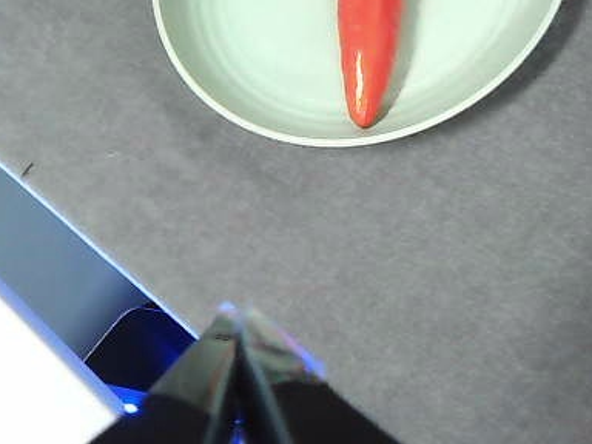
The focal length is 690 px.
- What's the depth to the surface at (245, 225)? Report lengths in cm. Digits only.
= 33.9
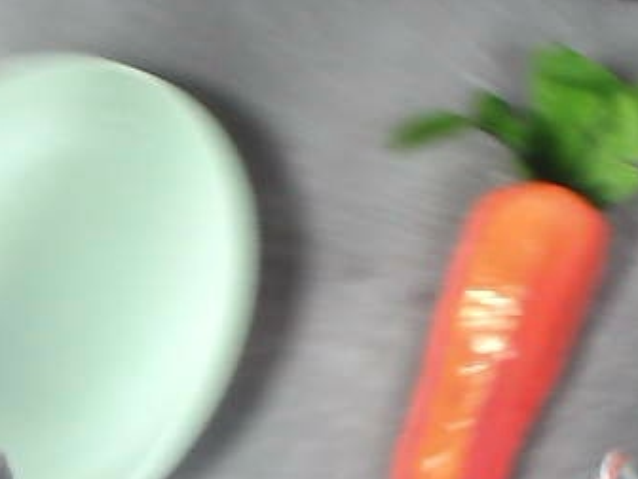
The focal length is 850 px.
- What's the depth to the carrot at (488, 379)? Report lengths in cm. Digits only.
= 23.3
